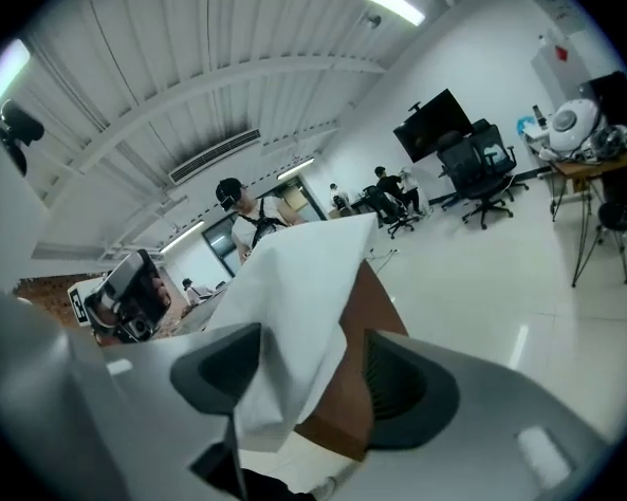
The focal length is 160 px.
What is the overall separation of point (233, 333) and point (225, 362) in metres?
0.014

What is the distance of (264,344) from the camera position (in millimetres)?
84

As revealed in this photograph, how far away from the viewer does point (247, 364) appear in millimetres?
69

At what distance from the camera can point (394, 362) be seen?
0.180 ft

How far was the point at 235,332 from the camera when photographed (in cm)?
6.7

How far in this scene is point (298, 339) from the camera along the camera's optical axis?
0.263 ft

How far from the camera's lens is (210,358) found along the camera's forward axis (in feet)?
0.159

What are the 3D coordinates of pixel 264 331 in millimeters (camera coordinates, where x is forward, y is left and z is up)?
(87, 28, -48)

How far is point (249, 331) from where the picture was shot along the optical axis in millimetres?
72

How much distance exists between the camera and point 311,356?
76mm

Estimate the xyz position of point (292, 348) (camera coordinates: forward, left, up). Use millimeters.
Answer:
(79, 11, -53)

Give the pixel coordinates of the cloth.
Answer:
(294, 288)
